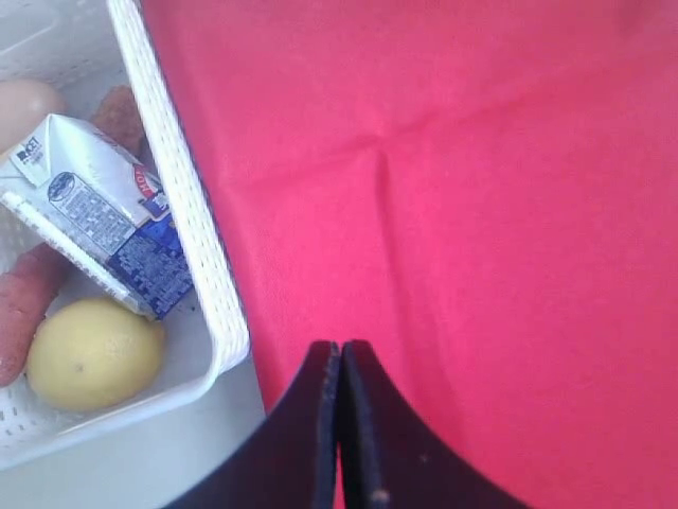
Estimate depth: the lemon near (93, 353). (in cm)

It's roughly 24.7 centimetres from the lens.

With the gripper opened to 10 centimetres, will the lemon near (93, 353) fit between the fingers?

yes

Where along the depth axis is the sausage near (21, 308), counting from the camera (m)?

The depth is 0.266 metres.

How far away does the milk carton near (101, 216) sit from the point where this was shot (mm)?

Around 247 millimetres.

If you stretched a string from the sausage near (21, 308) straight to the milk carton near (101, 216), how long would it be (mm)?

Looks like 69 millimetres.

